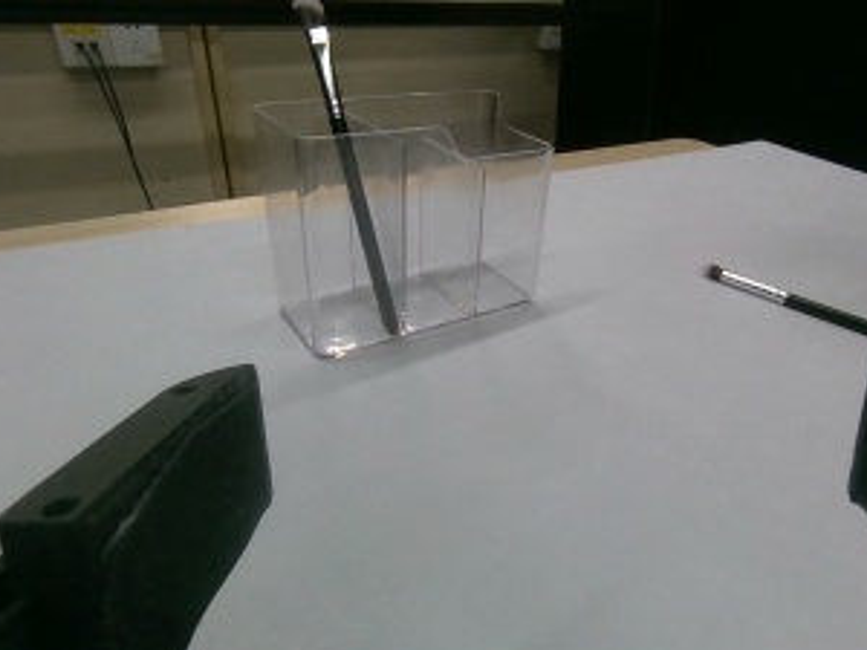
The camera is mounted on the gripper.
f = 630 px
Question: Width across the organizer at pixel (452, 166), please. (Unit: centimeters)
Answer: Best guess: 13.2 centimeters.

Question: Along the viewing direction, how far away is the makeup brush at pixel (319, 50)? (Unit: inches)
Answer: Around 11.0 inches.

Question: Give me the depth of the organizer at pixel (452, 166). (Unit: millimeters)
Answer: I'd estimate 272 millimeters.

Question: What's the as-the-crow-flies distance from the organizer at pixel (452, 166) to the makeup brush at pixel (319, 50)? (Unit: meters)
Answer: Roughly 0.081 meters.

